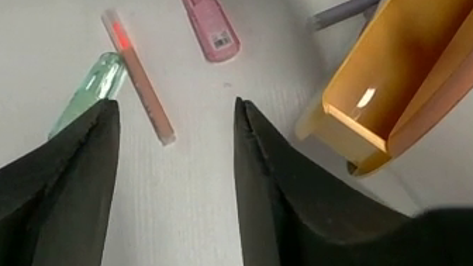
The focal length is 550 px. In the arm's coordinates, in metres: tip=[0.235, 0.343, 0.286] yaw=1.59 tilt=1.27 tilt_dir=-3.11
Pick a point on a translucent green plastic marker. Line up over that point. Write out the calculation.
Translucent green plastic marker: at (106, 78)
Spot straight below the gripper: (200, 214)
Offset right in the image ≈ -0.075 m
Offset up in the image ≈ 0.102 m
Image right, in the arm's axes = (cos(yaw), sin(yaw)) = (cos(1.59), sin(1.59)) = (-0.019, 1.000)
Image up, in the arm's axes = (-sin(yaw), cos(yaw)) = (-1.000, -0.019)
Move = offset right × image right + offset up × image up = -0.075 × (-0.019, 1.000) + 0.102 × (-1.000, -0.019) = (-0.101, -0.077) m
Target = tip + move = (0.235, 0.343) + (-0.101, -0.077) = (0.134, 0.266) m
Distance to move = √((-0.101)² + (-0.077)²) = 0.127 m
Lined up before moving (within 0.02 m)? 0.127 ≥ 0.02, so no
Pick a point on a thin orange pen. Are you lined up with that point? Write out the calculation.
Thin orange pen: at (118, 35)
Spot straight below the gripper: (200, 214)
Offset right in the image ≈ -0.066 m
Offset up in the image ≈ 0.137 m
Image right, in the arm's axes = (cos(yaw), sin(yaw)) = (cos(1.59), sin(1.59)) = (-0.019, 1.000)
Image up, in the arm's axes = (-sin(yaw), cos(yaw)) = (-1.000, -0.019)
Move = offset right × image right + offset up × image up = -0.066 × (-0.019, 1.000) + 0.137 × (-1.000, -0.019) = (-0.136, -0.069) m
Target = tip + move = (0.235, 0.343) + (-0.136, -0.069) = (0.099, 0.274) m
Distance to move = √((-0.136)² + (-0.069)²) = 0.153 m
Lined up (within 0.02 m)? 0.153 ≥ 0.02, so no
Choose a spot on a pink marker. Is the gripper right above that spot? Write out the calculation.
Pink marker: at (218, 40)
Spot straight below the gripper: (200, 214)
Offset right in the image ≈ 0.014 m
Offset up in the image ≈ 0.129 m
Image right, in the arm's axes = (cos(yaw), sin(yaw)) = (cos(1.59), sin(1.59)) = (-0.019, 1.000)
Image up, in the arm's axes = (-sin(yaw), cos(yaw)) = (-1.000, -0.019)
Move = offset right × image right + offset up × image up = 0.014 × (-0.019, 1.000) + 0.129 × (-1.000, -0.019) = (-0.129, 0.012) m
Target = tip + move = (0.235, 0.343) + (-0.129, 0.012) = (0.106, 0.355) m
Distance to move = √((-0.129)² + 0.012²) = 0.130 m
Lined up (within 0.02 m)? 0.130 ≥ 0.02, so no
